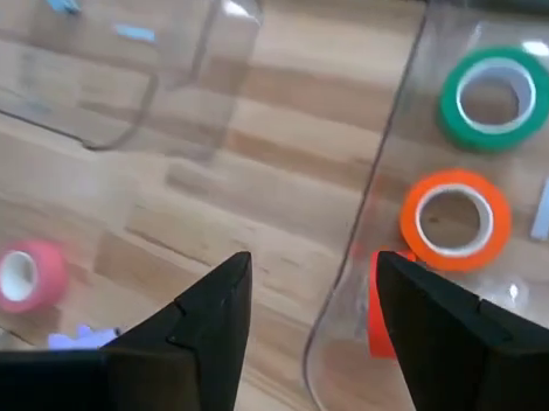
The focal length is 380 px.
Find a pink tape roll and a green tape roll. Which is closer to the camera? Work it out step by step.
Pink tape roll: pixel (28, 272), depth ≈ 35.1 cm
Green tape roll: pixel (506, 64), depth ≈ 22.4 cm
Depths: 22.4 < 35.1
Closer to the camera: green tape roll
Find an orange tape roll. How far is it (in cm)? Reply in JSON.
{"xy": [461, 258], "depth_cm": 22.4}
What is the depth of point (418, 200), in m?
0.23
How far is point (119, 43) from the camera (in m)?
0.34
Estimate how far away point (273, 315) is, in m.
0.29
